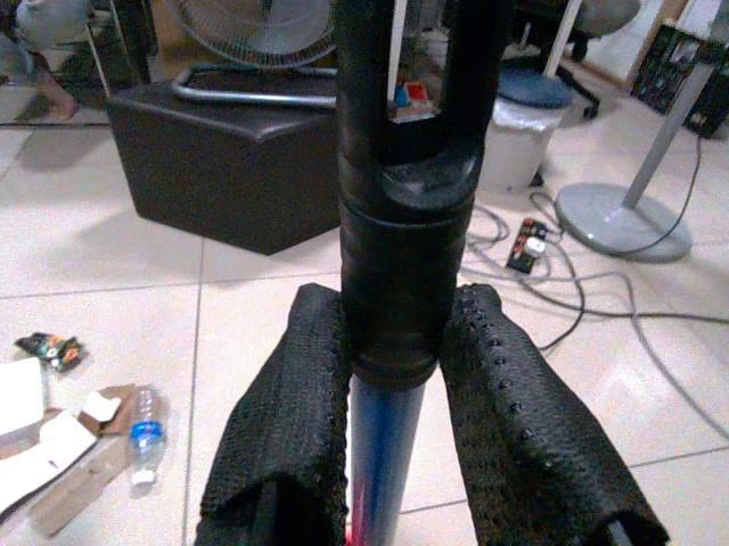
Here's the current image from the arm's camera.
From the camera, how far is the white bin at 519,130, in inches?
About 49.7 inches.

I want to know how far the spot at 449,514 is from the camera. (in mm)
About 696 millimeters.

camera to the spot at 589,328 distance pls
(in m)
About 1.005 meters.

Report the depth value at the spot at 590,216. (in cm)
About 127.6 centimeters.

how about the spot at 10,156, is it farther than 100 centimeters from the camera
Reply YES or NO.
YES.

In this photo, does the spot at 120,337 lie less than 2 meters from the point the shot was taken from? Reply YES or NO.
YES.

